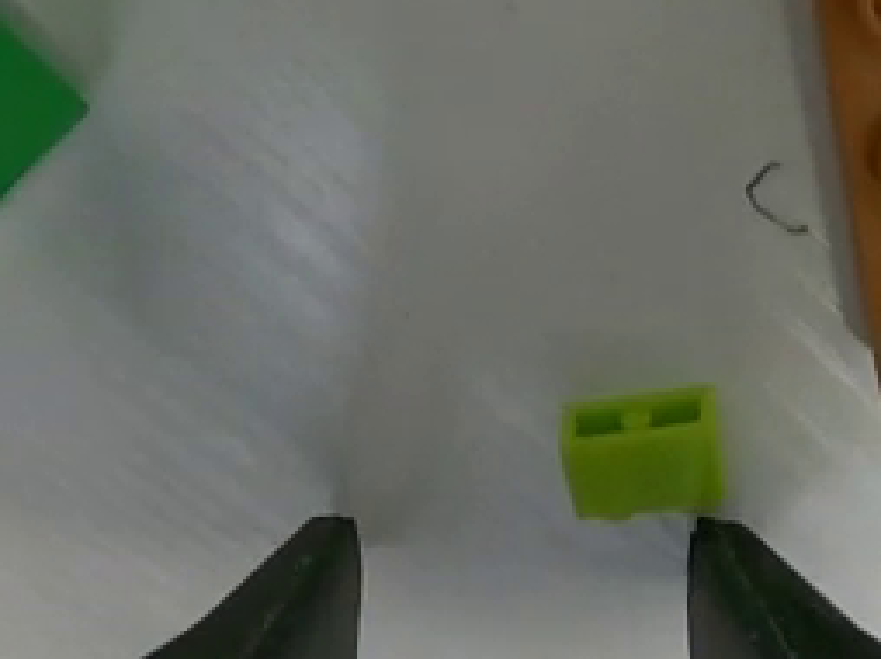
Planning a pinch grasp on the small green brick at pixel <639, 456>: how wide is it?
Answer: About 1.6cm across.
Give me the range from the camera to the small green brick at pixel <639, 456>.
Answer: I'd say 13.8cm.
